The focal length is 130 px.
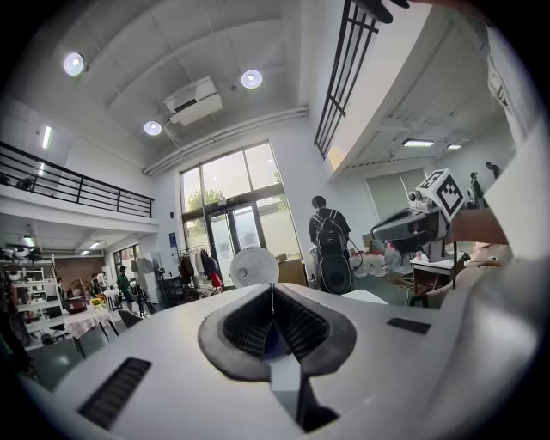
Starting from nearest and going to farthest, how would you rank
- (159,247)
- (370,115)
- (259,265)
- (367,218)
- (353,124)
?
(259,265)
(370,115)
(353,124)
(367,218)
(159,247)

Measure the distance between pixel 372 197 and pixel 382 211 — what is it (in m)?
0.51

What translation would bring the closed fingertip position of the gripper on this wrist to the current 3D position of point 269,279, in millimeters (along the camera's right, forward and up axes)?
(-14, 545, -267)

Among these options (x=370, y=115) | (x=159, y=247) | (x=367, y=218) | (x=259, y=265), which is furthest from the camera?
(x=159, y=247)

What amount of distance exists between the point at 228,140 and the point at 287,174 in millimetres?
2346

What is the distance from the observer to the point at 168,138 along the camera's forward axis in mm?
3480

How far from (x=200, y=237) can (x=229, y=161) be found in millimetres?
2666

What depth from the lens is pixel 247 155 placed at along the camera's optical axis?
395.2 cm

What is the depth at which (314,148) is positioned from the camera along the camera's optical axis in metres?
3.41

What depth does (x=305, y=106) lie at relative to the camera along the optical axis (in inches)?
123.06

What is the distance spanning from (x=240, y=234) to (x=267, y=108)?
13.307 ft

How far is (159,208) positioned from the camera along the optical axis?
146.32 inches

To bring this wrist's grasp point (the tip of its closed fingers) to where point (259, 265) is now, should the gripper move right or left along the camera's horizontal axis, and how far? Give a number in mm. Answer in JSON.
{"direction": "left", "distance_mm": 65}

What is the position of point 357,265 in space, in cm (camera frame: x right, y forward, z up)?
(176.9, 228.7, -92.9)

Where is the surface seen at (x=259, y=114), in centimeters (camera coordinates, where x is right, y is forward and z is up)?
(-35.9, 340.2, 330.6)

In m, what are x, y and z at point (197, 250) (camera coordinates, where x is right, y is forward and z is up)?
(-2.015, 3.242, -0.845)

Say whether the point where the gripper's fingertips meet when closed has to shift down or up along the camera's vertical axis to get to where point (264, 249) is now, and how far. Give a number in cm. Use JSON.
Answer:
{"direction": "down", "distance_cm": 10.7}

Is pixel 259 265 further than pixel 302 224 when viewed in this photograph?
No

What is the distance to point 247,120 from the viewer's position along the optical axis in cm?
329.1

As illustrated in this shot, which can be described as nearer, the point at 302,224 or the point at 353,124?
the point at 353,124

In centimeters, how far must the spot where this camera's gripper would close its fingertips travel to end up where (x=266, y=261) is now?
59.3

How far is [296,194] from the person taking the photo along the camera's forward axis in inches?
131.20

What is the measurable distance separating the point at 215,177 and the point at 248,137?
171.5 centimetres

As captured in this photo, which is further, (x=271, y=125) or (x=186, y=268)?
(x=271, y=125)

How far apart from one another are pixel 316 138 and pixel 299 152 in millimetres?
627

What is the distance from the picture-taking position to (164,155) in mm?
3711

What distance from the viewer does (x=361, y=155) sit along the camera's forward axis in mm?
2552
